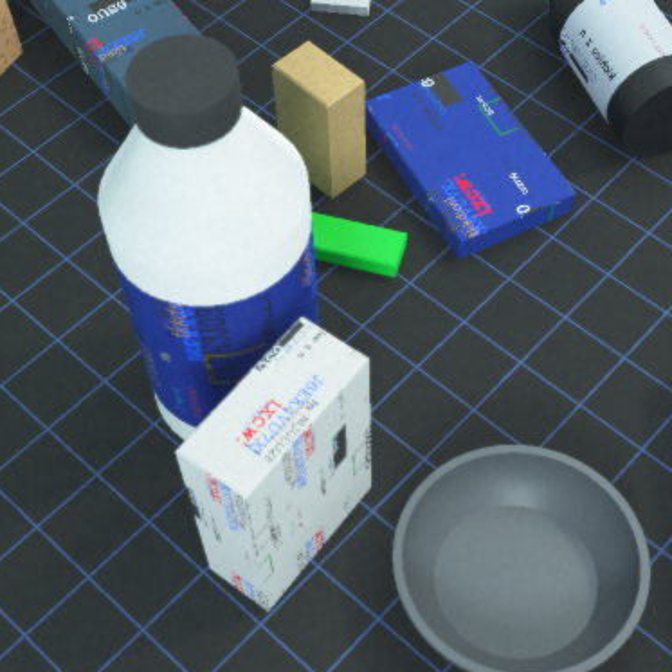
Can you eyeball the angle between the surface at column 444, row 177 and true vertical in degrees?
90
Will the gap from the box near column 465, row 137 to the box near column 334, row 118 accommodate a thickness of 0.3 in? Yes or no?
Yes.
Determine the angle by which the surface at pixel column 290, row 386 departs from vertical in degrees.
90
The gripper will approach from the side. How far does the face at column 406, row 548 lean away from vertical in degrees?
25
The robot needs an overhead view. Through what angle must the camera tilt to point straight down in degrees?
34
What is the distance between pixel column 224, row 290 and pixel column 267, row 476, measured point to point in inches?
2.2
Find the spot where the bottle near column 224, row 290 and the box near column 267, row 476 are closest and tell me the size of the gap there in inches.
0.4
